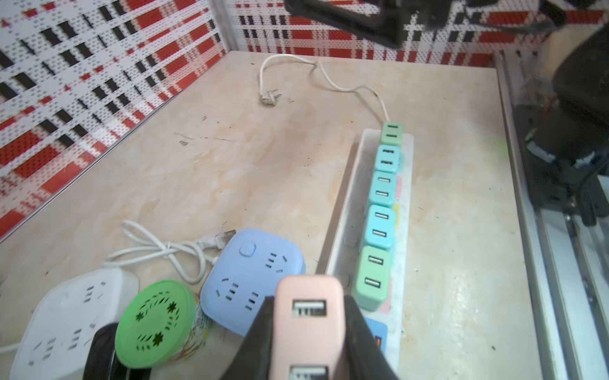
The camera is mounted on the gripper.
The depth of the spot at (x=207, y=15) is 62.9 cm.
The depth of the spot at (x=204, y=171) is 37.9 cm.
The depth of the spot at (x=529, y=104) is 35.8 cm.
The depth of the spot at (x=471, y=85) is 42.6 cm.
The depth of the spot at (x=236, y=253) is 25.0 cm.
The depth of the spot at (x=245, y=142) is 41.0 cm.
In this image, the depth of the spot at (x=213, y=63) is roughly 67.9 cm.
